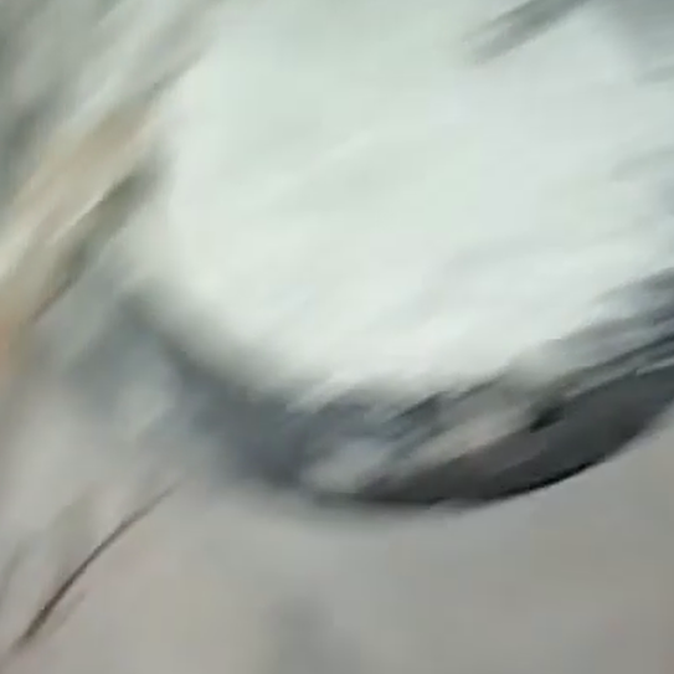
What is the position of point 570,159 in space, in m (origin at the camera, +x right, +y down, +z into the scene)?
(0.073, -0.057, 0.336)

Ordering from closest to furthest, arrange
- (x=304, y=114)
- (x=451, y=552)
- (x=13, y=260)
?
1. (x=13, y=260)
2. (x=304, y=114)
3. (x=451, y=552)

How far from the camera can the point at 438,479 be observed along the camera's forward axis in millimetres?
329

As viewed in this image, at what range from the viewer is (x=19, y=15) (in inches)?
12.87

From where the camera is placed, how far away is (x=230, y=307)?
0.33 m

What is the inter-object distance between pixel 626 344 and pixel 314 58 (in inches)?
5.39

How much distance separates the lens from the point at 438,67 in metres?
0.34

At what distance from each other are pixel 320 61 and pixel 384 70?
2.1cm

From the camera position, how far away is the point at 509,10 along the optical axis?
342 millimetres

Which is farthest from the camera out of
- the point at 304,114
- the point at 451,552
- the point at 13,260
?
the point at 451,552

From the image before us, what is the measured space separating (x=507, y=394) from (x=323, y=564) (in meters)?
0.10

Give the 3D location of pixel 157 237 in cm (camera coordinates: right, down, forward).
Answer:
(-6.1, -3.4, 32.6)

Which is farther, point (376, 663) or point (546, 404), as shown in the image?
point (376, 663)

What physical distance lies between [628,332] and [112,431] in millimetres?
172

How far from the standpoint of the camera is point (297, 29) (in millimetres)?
336

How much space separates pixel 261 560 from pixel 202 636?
0.122 feet

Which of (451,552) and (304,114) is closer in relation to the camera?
(304,114)

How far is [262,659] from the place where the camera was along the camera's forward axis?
0.36 meters

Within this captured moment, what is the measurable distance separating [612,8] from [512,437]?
5.65 inches

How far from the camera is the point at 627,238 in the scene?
331mm

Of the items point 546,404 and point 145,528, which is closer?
point 546,404

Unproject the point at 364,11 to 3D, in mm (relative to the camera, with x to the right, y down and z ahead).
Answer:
(8, -110, 340)

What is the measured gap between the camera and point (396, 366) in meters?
0.33
